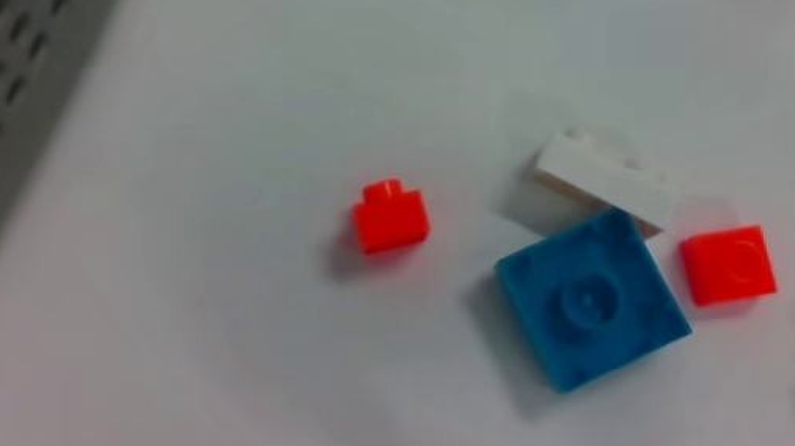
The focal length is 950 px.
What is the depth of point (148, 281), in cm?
22.1
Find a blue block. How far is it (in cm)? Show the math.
Pixel: (591, 299)
Edge pixels: (560, 234), (624, 365)
Apparent span = sqrt((624 - 560)^2 + (365 - 234)^2) = 146 px
True span ≈ 3.1 cm
Distance = focal length * true span / apparent span = 950 * 3.1 / 146 = 20.2 cm
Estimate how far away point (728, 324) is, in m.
0.220
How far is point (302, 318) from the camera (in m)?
0.220
